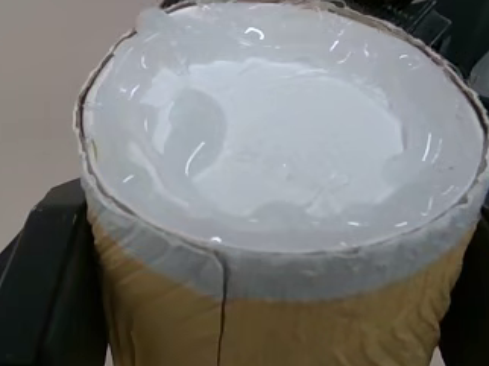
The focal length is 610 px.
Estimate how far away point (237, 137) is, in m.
0.08
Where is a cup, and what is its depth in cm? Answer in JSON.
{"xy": [281, 240], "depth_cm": 6.1}
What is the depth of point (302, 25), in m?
0.09
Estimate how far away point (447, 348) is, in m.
0.09
